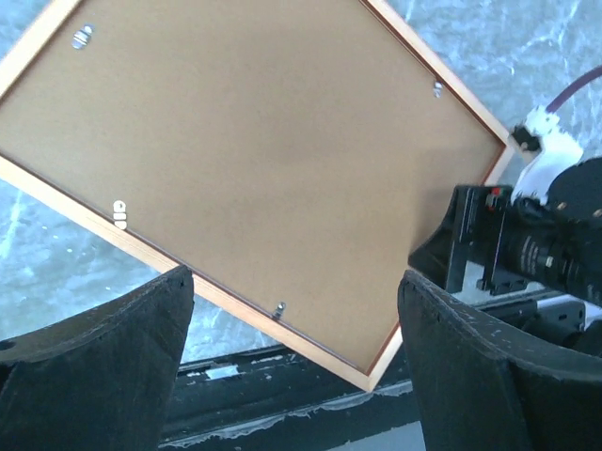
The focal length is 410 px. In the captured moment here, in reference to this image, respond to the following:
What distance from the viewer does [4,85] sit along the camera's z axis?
31.1cm

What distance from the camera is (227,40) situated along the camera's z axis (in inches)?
14.53

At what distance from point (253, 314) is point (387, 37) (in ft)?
1.03

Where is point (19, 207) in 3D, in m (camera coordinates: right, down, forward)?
(-0.226, -0.015, 0.329)

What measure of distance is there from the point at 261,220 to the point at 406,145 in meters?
0.18

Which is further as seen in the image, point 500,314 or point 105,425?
point 500,314

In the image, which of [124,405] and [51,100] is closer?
[124,405]

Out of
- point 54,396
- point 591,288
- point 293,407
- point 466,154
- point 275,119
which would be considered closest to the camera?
point 54,396

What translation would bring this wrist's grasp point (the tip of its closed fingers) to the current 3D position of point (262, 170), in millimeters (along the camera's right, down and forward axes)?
(-34, -71, 241)

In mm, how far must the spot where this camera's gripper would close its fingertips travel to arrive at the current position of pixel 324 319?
289

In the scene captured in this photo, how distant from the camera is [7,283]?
0.33 meters

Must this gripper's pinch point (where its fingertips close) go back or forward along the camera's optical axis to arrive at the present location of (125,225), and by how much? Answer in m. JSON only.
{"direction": "forward", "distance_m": 0.204}

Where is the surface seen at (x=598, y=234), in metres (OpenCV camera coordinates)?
(0.187, 0.006, 0.248)

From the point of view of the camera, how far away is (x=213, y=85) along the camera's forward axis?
1.210ft

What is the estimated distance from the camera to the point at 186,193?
1.213 ft

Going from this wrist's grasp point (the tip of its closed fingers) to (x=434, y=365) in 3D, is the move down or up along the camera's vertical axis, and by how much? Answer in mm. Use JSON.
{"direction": "down", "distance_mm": 19}

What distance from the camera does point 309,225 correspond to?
1.349 feet

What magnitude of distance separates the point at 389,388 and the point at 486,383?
1.371ft

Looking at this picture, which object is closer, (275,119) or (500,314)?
(275,119)

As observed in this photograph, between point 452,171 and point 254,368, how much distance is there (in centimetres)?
30.7

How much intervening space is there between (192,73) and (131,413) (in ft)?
1.06

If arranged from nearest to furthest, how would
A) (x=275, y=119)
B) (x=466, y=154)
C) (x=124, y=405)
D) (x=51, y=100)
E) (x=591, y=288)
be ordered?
(x=124, y=405)
(x=591, y=288)
(x=51, y=100)
(x=275, y=119)
(x=466, y=154)

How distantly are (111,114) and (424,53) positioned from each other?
0.32 metres

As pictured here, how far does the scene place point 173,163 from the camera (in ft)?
1.19

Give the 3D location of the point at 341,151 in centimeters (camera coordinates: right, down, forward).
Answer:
(4.2, -7.5, 41.5)

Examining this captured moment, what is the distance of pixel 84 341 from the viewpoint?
0.265 feet

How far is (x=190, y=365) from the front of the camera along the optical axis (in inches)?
15.24
